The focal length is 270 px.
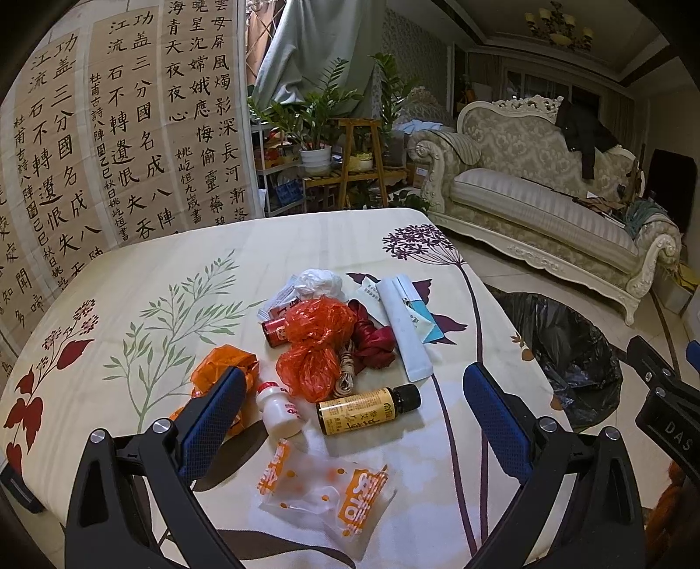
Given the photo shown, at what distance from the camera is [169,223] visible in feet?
2.62

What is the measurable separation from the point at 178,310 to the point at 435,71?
4.75m

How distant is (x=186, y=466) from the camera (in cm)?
5.3

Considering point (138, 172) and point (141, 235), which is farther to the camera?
point (141, 235)

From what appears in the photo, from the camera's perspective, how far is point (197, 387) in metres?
0.15

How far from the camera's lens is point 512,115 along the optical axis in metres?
1.47

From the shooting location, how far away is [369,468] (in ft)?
0.49

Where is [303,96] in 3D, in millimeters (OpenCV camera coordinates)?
(-260, -1040, 1117)

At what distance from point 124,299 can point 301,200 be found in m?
1.31

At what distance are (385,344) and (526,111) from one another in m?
2.31

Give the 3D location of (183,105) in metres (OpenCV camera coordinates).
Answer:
(-0.594, -0.663, 0.624)

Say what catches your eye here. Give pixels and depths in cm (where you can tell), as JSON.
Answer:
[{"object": "yellow label", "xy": [365, 409], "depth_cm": 16.4}, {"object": "floral tablecloth", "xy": [131, 280], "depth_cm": 32.8}, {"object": "white tube", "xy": [400, 324], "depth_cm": 21.9}, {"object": "small white bottle", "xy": [280, 409], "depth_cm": 16.1}, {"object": "clear orange-printed wrapper", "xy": [324, 490]}]

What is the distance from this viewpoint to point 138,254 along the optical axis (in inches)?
15.71

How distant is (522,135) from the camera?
1449 millimetres

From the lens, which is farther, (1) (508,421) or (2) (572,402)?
(2) (572,402)

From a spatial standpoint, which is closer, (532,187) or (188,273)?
(188,273)

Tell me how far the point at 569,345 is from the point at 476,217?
1275 millimetres

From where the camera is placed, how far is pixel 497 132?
156.3 cm
